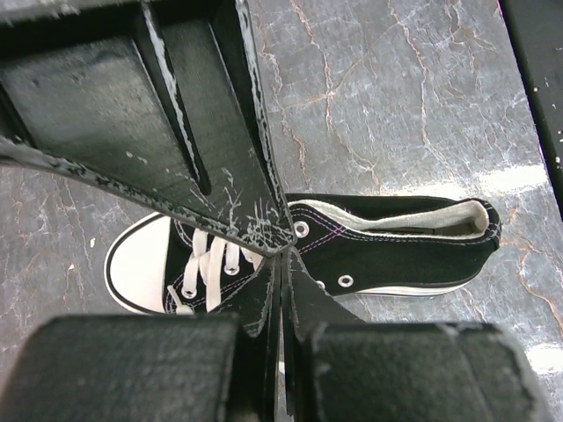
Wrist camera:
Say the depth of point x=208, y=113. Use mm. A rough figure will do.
97 mm.
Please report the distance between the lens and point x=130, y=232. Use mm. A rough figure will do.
242 mm.
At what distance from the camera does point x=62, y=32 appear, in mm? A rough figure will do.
73 mm.
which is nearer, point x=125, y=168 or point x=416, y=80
Point x=125, y=168.
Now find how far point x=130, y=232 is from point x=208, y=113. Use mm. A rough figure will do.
174 mm.
